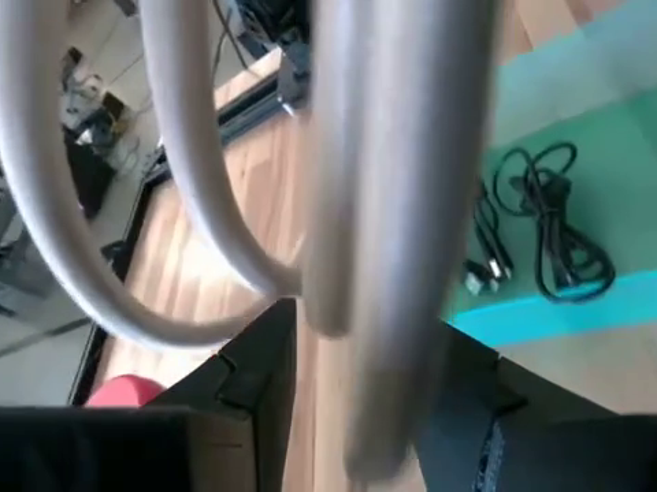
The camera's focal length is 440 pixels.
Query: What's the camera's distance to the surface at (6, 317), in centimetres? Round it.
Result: approx. 342 centimetres
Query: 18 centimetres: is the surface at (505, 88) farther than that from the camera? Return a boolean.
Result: true
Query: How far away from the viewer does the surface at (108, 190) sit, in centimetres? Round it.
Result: approx. 382 centimetres
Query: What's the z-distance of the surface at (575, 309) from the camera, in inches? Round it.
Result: approx. 10 inches
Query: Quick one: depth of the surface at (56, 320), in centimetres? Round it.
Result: approx. 300 centimetres
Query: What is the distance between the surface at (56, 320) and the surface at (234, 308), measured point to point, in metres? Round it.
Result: approx. 3.14 metres
